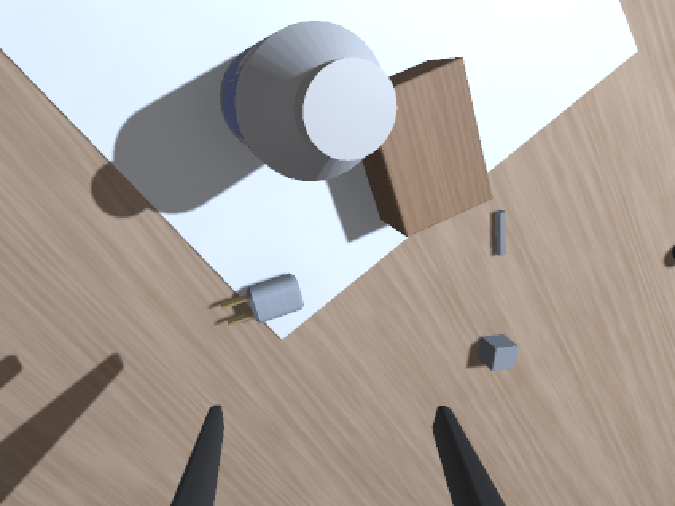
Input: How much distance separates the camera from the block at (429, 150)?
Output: 0.269m
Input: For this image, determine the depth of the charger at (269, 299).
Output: 0.294m
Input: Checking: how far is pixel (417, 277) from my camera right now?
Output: 0.346m
